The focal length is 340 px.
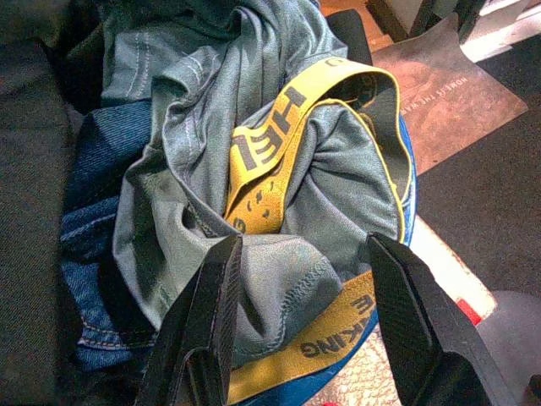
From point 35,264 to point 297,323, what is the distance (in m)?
0.090

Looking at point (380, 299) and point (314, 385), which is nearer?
point (380, 299)

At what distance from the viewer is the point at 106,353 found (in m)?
0.161

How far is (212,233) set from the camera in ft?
0.497

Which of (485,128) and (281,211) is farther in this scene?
(485,128)

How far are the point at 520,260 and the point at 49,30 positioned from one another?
81.8 centimetres

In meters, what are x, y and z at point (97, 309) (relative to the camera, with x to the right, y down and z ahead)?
(-0.086, 0.054, 0.164)

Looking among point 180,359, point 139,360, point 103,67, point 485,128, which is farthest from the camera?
point 485,128

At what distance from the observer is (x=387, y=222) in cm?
13.1

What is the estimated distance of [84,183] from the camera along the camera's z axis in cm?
15.7

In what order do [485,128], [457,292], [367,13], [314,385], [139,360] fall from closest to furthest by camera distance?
[314,385], [139,360], [457,292], [485,128], [367,13]

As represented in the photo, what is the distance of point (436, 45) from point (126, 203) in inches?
40.10

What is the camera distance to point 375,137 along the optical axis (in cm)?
16.0

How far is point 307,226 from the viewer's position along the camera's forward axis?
145 millimetres

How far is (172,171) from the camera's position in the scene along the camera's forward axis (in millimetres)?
142

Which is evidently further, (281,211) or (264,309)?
(281,211)

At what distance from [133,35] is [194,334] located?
16.4 centimetres

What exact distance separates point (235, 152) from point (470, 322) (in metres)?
0.113

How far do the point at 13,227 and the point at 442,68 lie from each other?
1033mm

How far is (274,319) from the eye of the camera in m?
0.119

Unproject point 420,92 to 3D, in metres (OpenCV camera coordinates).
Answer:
(0.380, -0.270, 0.876)

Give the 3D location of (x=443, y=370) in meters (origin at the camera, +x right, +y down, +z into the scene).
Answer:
(0.035, 0.035, 0.069)

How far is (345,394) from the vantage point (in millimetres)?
472
